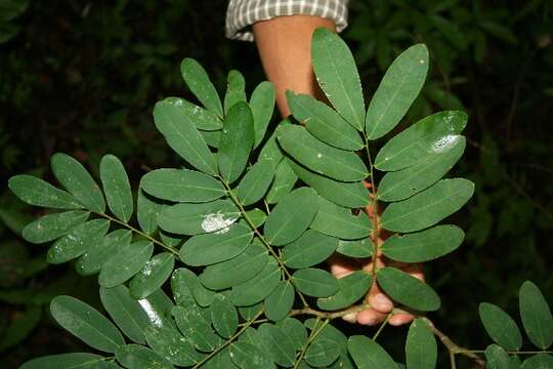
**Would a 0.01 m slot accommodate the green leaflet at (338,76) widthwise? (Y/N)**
N.

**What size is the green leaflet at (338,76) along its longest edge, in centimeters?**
7.2 cm.

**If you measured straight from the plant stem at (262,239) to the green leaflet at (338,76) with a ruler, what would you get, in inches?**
4.9 in.

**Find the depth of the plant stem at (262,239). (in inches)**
21.3 in.

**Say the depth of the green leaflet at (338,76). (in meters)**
0.506 m.

